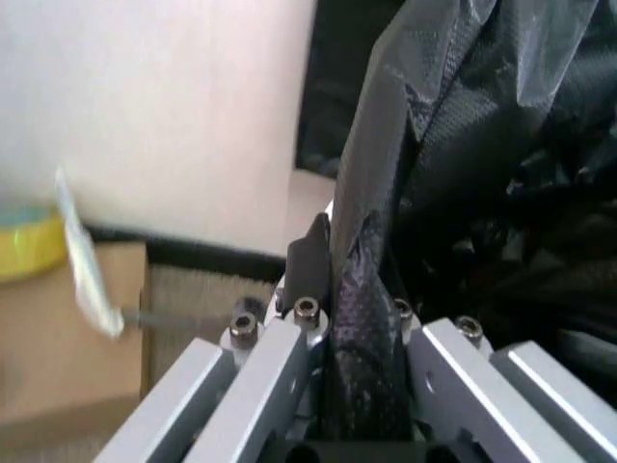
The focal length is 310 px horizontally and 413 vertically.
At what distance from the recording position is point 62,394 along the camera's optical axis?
1.101ft

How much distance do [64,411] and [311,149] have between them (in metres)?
0.36

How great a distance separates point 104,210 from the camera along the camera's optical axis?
473 mm

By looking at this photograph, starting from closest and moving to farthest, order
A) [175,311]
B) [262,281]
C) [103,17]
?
[103,17], [175,311], [262,281]

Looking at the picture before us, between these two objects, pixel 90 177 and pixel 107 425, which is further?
pixel 90 177

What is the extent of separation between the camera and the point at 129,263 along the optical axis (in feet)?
1.48

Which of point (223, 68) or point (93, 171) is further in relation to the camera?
point (93, 171)

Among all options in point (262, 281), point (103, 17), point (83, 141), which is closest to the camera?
point (103, 17)

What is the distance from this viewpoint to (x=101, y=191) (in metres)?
0.46

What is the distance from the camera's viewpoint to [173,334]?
1.527ft

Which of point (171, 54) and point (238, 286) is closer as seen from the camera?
point (171, 54)

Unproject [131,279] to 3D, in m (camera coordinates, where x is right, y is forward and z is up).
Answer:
(-0.249, 0.437, -0.048)

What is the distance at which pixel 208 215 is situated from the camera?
488 millimetres

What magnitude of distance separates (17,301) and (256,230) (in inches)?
12.16

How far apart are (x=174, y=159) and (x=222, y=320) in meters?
0.19

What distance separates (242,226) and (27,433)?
310 mm

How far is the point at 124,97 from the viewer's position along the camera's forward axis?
1.284 ft

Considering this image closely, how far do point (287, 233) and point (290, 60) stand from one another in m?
0.21

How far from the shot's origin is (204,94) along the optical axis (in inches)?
15.51

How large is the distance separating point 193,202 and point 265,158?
0.412ft

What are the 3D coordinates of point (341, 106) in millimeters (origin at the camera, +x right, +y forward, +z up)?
(41, 376, 115)

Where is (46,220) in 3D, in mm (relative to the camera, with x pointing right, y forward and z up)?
(-353, 416, 14)

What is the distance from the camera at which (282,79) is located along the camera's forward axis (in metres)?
0.39
